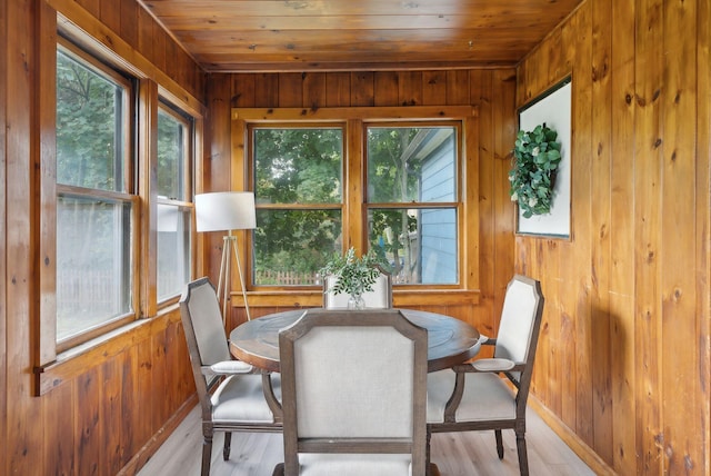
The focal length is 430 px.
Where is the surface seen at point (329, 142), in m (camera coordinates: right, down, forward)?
(-0.22, -0.79, 3.54)

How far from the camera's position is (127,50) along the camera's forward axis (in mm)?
2244

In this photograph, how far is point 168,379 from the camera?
9.04 ft

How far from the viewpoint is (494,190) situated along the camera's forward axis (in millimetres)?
3453

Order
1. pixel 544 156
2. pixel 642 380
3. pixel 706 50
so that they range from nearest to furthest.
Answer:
pixel 706 50 < pixel 642 380 < pixel 544 156

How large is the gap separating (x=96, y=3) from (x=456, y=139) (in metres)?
2.59

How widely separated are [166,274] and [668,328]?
2.80 m

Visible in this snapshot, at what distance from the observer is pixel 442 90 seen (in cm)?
344

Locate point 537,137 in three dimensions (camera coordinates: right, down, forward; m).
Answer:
(1.22, -0.67, 2.85)

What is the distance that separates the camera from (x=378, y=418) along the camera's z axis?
1453 millimetres

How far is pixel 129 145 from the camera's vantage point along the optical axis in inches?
94.7

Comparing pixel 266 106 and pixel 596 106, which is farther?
pixel 266 106

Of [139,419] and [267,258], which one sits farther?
[267,258]

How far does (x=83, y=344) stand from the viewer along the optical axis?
76.6 inches

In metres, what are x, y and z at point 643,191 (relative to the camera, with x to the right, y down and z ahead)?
(1.32, -0.21, 1.95)

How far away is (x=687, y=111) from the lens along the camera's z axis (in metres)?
1.70

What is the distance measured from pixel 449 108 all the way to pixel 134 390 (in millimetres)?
2922

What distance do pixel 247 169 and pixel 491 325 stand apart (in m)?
2.37

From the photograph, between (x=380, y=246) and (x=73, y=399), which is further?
(x=380, y=246)

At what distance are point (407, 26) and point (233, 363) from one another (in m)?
2.28

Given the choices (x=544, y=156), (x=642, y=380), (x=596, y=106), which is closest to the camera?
(x=642, y=380)

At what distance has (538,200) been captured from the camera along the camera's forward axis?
2.88 m

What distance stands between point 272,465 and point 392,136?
2528 mm
